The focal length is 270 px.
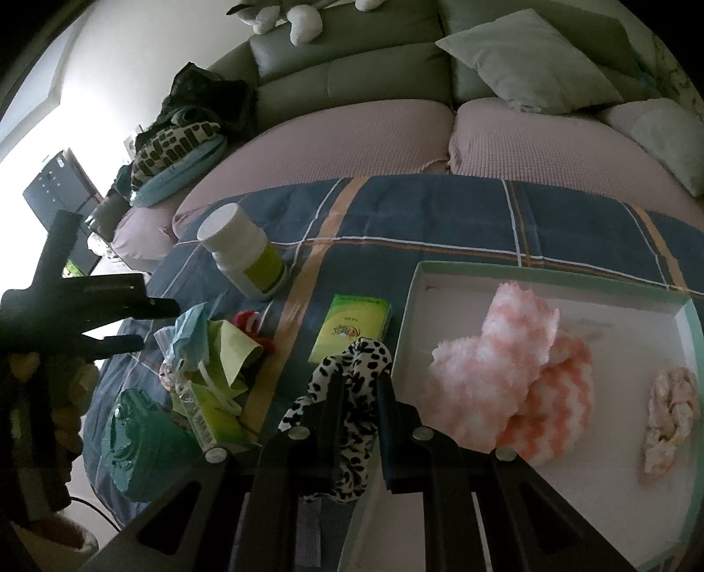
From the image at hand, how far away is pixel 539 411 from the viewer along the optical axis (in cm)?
12.0

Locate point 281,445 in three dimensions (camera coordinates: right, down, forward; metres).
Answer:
(-0.023, 0.041, 0.072)

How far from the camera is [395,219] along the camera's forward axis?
274 mm

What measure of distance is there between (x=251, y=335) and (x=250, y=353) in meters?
0.032

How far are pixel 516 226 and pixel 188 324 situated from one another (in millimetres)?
335

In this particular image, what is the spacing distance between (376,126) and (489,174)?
298mm

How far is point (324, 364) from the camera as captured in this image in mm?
130

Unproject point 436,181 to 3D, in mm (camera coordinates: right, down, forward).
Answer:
(100, -164, 304)

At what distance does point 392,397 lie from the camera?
9.9cm

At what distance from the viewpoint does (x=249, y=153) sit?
60.4cm

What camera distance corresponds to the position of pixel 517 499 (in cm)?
4.7

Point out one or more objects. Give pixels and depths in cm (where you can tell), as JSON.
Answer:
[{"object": "sofa", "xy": [352, 71]}, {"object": "white tray", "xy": [550, 275], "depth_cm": 16.7}, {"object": "crumpled pale cloth", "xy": [671, 418]}]

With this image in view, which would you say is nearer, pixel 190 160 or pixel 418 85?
pixel 418 85

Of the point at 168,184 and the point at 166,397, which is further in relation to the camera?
the point at 168,184

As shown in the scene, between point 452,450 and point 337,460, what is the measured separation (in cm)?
3.5

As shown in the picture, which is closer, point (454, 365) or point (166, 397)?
point (454, 365)

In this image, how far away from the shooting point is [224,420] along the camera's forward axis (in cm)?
17.3

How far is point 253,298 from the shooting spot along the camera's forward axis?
268 millimetres
